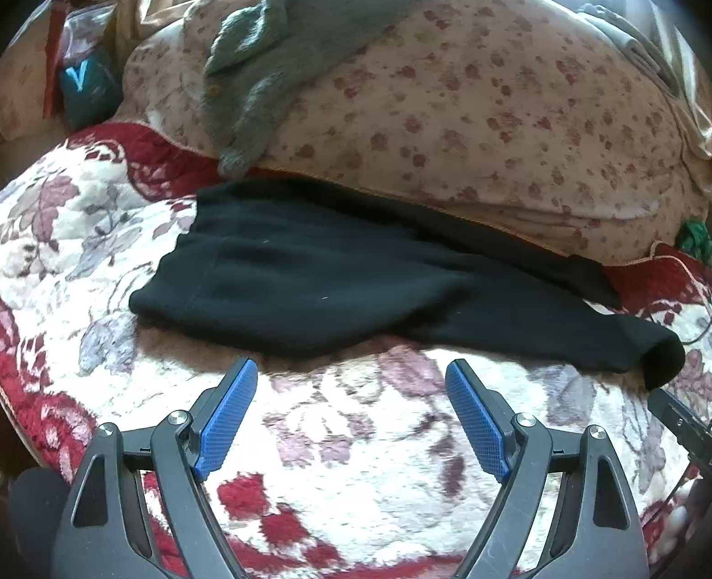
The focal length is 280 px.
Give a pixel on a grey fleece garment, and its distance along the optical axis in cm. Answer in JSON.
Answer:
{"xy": [273, 63], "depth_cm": 32.8}

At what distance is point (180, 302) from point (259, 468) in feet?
0.402

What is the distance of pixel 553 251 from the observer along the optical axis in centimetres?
39.1

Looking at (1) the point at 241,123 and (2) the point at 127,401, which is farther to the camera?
(1) the point at 241,123

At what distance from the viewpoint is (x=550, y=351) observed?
0.196 m

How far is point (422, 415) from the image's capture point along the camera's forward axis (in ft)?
0.532

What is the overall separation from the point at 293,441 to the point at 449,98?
48.7 centimetres

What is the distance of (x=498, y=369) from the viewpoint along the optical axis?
0.633ft

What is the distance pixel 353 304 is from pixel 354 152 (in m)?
0.296

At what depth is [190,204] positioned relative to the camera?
34.1cm

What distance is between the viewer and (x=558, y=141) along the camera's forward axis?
34.6 centimetres

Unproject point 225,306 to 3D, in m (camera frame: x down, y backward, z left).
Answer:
(0.011, -0.177, 0.089)

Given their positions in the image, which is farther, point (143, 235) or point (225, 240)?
point (143, 235)

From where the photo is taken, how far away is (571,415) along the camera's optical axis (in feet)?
0.512

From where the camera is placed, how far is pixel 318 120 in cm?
38.4

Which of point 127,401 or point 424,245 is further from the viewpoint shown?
point 424,245

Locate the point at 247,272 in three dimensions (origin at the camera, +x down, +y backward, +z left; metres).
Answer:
(-0.013, -0.200, 0.082)

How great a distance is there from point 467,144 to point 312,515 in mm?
470
